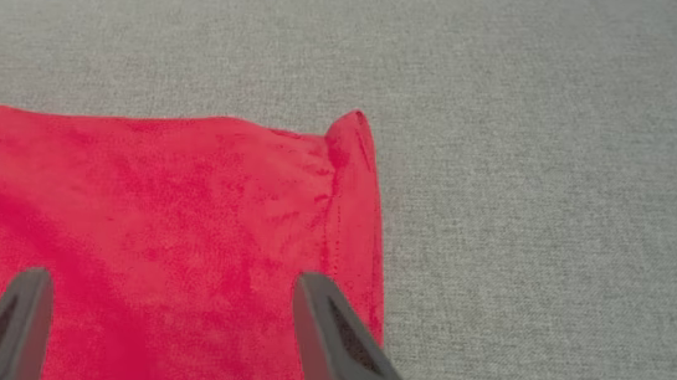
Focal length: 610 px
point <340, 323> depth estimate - 102 mm.
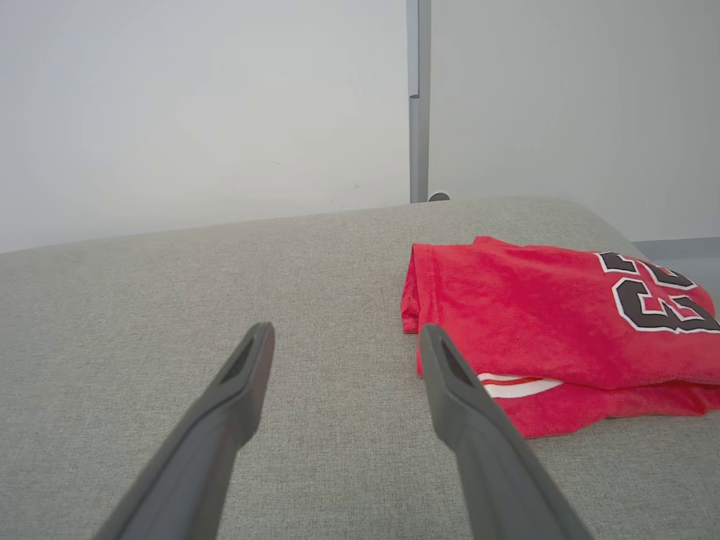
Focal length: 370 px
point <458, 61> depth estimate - 674 mm.
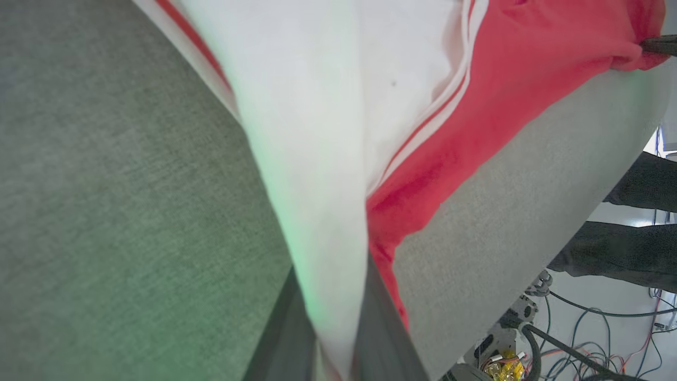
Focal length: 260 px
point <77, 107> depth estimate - 77 mm.
